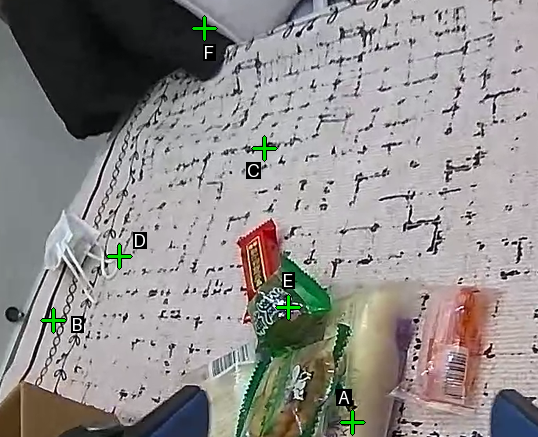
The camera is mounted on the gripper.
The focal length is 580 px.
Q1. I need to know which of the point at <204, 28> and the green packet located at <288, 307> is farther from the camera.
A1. The point at <204, 28> is farther.

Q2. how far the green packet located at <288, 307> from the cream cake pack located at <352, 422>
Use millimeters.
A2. My estimate is 71 millimeters.

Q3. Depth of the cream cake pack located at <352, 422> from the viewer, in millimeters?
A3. Depth: 238 millimeters.

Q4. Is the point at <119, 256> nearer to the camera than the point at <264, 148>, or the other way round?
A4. The point at <264, 148> is the nearer one.

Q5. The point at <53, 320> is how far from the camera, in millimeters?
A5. It's roughly 529 millimeters from the lens.

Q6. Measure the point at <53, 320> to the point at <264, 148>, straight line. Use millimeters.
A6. Estimated: 268 millimeters.

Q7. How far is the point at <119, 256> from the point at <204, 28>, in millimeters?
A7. Roughly 227 millimeters in a straight line.

